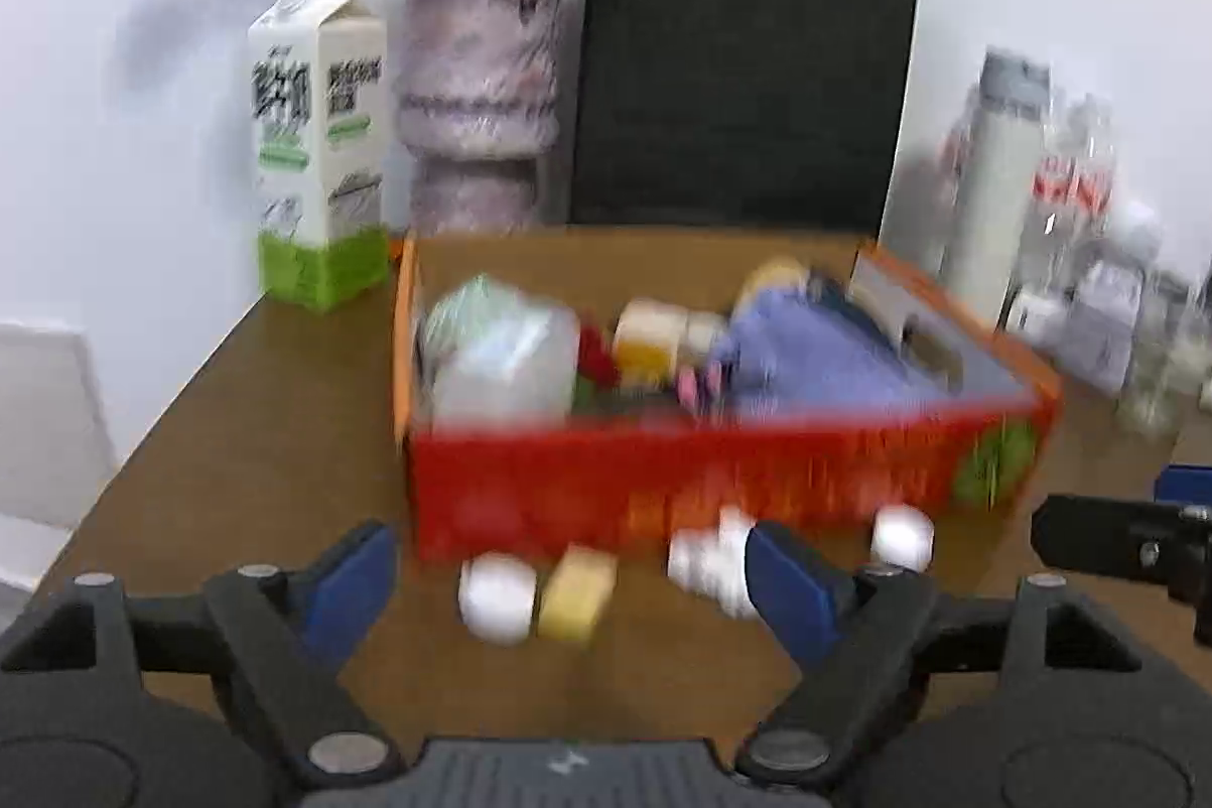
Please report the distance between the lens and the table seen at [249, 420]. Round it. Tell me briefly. 39 centimeters, roughly.
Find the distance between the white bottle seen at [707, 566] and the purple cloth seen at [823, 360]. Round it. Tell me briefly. About 14 centimeters apart.
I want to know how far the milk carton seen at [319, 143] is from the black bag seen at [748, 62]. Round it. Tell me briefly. About 32 centimeters apart.
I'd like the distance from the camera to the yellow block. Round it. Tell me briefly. Maybe 28 centimeters.
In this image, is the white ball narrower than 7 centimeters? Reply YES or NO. YES
